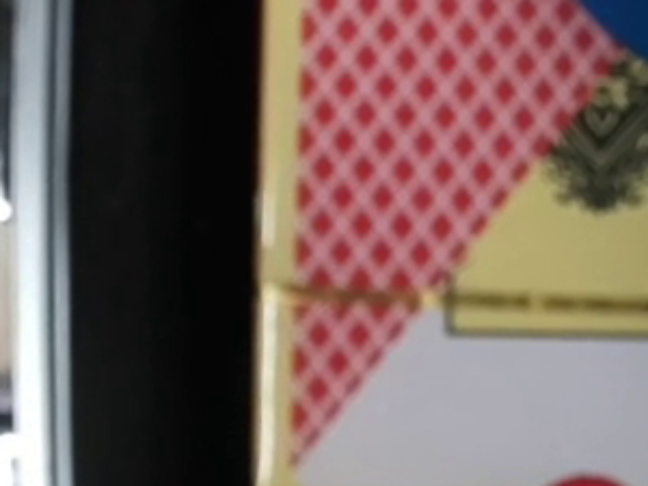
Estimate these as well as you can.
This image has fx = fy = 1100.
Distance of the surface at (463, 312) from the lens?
That's 4.1 in.

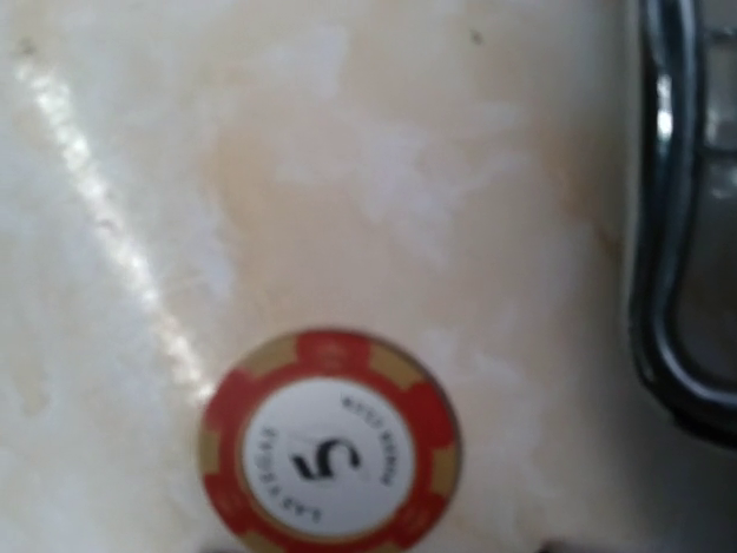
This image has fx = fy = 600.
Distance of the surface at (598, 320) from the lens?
That's 3.5 in.

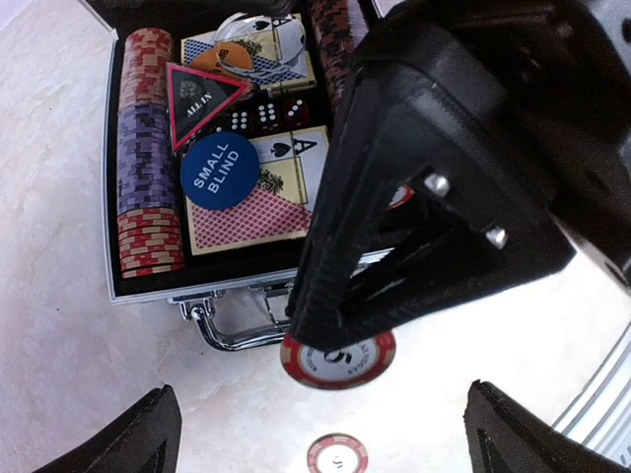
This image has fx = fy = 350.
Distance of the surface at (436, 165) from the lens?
That's 2.3 in.

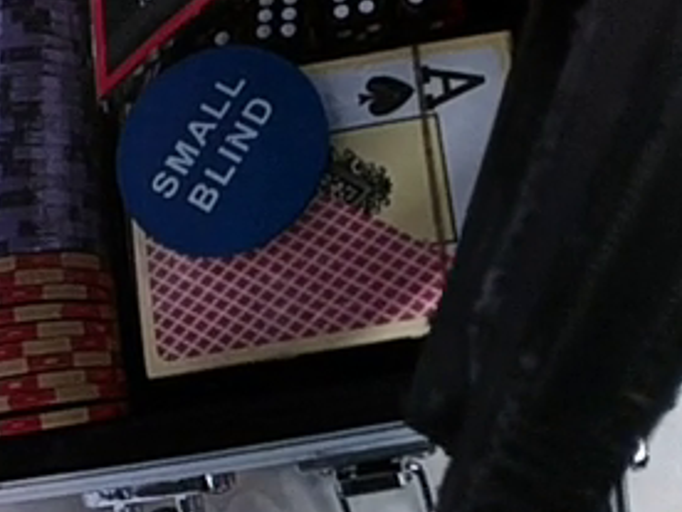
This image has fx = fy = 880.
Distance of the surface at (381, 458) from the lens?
That's 6.7 in.

